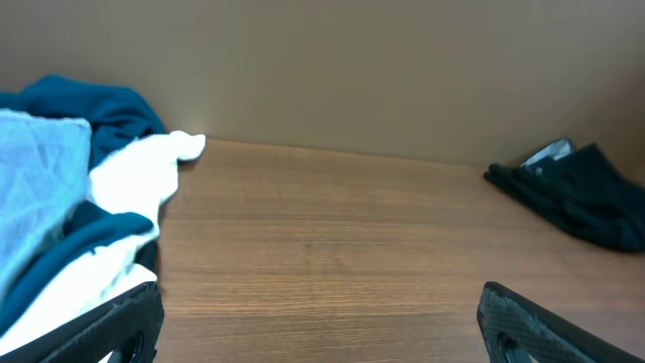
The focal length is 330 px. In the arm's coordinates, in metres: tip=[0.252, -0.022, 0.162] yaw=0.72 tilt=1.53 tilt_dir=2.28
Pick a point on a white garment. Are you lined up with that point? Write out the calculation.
White garment: pixel (133, 179)
Spot straight below the gripper: below the picture
Offset right in the picture: about -0.210 m
Offset up in the picture: about 0.290 m
Picture right, in the arm's axes = (cos(yaw), sin(yaw)) = (cos(0.72), sin(0.72)) = (0.752, 0.659)
Picture up, in the arm's axes = (-sin(yaw), cos(yaw)) = (-0.659, 0.752)
Move = offset right * picture right + offset up * picture up = -0.210 * (0.752, 0.659) + 0.290 * (-0.659, 0.752) = (-0.349, 0.080) m
Goal = tip + move = (0.252, -0.022) + (-0.349, 0.080) = (-0.097, 0.058) m
Length of the move = sqrt((-0.349)^2 + 0.080^2) = 0.358 m
Lined up (within 0.02 m)? 0.358 >= 0.02, so no
